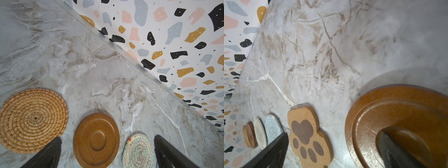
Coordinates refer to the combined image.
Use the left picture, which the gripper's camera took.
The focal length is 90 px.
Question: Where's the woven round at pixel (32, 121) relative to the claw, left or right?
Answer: With respect to the fingers, the woven round at pixel (32, 121) is located on the left.

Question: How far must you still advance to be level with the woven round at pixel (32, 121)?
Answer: Ignoring sideways offset, the woven round at pixel (32, 121) is ahead of the fingertips along the tool axis by 68 mm.

